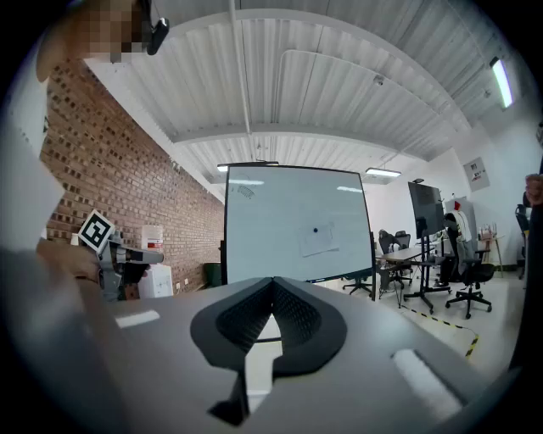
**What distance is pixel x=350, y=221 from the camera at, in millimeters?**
Approx. 953 mm.

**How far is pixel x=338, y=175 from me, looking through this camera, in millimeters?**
Approx. 1009 mm.

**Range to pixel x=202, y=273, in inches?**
Approx. 107.5 in.

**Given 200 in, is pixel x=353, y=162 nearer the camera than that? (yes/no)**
Yes.

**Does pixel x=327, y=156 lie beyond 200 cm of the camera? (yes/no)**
Yes.

